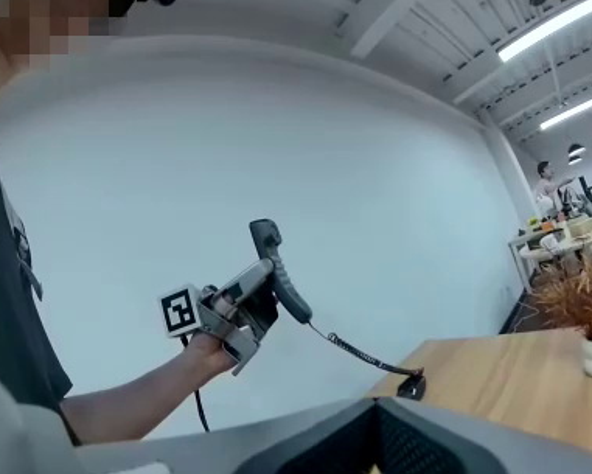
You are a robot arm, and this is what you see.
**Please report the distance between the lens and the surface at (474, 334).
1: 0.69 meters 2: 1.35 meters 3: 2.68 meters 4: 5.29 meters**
2

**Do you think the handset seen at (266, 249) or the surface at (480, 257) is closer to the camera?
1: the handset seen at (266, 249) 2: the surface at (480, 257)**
1

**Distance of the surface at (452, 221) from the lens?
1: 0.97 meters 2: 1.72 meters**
2

